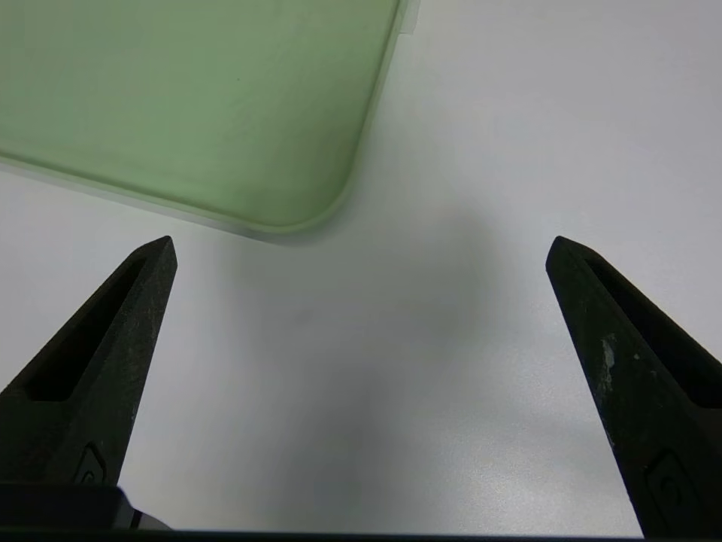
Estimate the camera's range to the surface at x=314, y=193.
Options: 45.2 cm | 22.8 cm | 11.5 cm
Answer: 22.8 cm
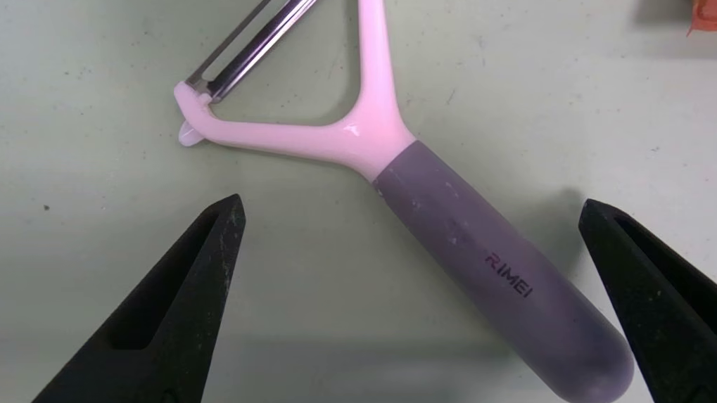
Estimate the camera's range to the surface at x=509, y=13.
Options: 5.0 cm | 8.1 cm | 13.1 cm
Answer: 13.1 cm
